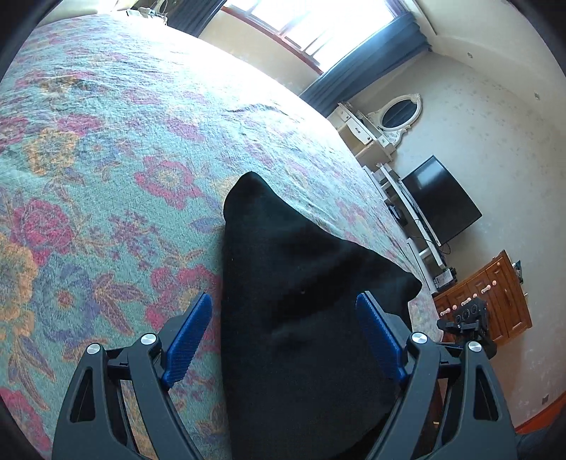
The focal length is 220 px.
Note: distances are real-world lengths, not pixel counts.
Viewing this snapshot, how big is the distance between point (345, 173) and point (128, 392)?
2.685 ft

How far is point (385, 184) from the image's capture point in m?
2.01

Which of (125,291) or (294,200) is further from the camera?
(294,200)

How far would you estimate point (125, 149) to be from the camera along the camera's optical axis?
0.17m

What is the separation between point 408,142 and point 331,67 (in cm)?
151.9

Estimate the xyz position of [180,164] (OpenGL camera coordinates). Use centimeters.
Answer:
(-11.9, 8.5, -22.3)

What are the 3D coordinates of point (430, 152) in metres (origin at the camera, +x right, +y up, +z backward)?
(1.766, 1.011, -1.989)

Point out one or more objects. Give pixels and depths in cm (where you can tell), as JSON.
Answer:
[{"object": "wooden cabinet", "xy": [495, 300]}, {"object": "oval mirror", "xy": [400, 113]}, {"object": "dark TV", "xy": [442, 202], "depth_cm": 162.3}, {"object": "bed", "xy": [106, 159], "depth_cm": 15.1}, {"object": "black pants", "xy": [300, 300]}]

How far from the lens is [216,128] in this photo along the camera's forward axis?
0.32 m

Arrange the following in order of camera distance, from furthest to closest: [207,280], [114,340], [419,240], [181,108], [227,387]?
[419,240]
[181,108]
[207,280]
[227,387]
[114,340]

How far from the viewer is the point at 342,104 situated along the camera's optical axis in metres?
2.64

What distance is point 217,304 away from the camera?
0.542ft

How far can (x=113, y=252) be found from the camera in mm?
123

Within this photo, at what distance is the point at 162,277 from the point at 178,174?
122 millimetres

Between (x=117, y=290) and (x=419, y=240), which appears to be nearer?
(x=117, y=290)

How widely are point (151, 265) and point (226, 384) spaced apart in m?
0.10

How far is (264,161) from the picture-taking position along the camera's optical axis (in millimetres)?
363

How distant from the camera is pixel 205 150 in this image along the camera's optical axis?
270mm
